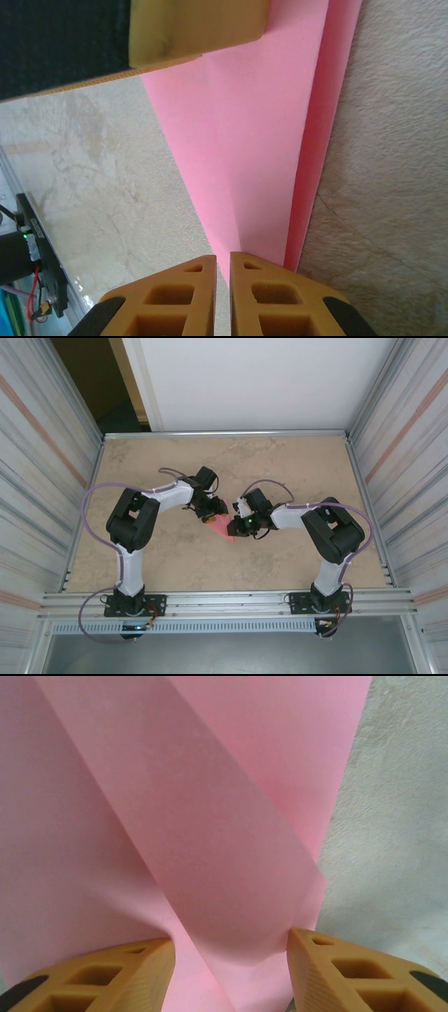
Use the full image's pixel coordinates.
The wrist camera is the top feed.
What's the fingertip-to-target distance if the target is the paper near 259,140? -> 44 mm.
